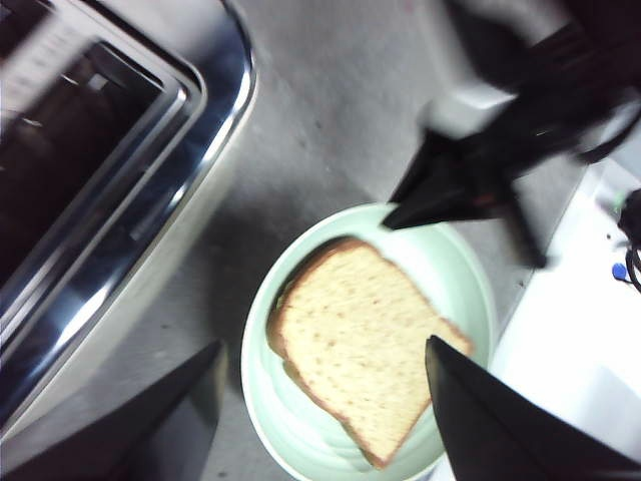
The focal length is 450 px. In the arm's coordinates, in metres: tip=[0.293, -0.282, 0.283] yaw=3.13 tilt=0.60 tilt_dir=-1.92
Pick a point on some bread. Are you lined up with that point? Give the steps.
Bread: at (351, 326)
Where the gripper would land if it went straight down: (267, 342)
Error right in the image ≈ 0.053 m
Error up in the image ≈ 0.012 m
Image right, in the arm's axes = (cos(yaw), sin(yaw)) = (cos(3.13), sin(3.13)) = (-1.000, 0.012)
Image up, in the arm's axes = (-sin(yaw), cos(yaw)) = (-0.012, -1.000)
Move = error right * image right + error up * image up = 0.053 * (-1.000, 0.012) + 0.012 * (-0.012, -1.000) = (-0.053, -0.011) m
Target = tip + move = (0.293, -0.282) + (-0.053, -0.011) = (0.240, -0.293) m
Length of the move = sqrt((-0.053)^2 + (-0.011)^2) = 0.054 m
Lined up (within 0.02 m)? 0.054 >= 0.02, so no
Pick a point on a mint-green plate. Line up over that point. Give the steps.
Mint-green plate: at (303, 438)
Where the gripper would land if it went straight down: (267, 342)
Error right in the image ≈ 0.029 m
Error up in the image ≈ -0.065 m
Image right, in the arm's axes = (cos(yaw), sin(yaw)) = (cos(3.13), sin(3.13)) = (-1.000, 0.012)
Image up, in the arm's axes = (-sin(yaw), cos(yaw)) = (-0.012, -1.000)
Move = error right * image right + error up * image up = 0.029 * (-1.000, 0.012) + (-0.065) * (-0.012, -1.000) = (-0.028, 0.065) m
Target = tip + move = (0.293, -0.282) + (-0.028, 0.065) = (0.265, -0.217) m
Length of the move = sqrt((-0.028)^2 + 0.065^2) = 0.071 m
Already lined up (within 0.02 m)? 0.071 >= 0.02, so no
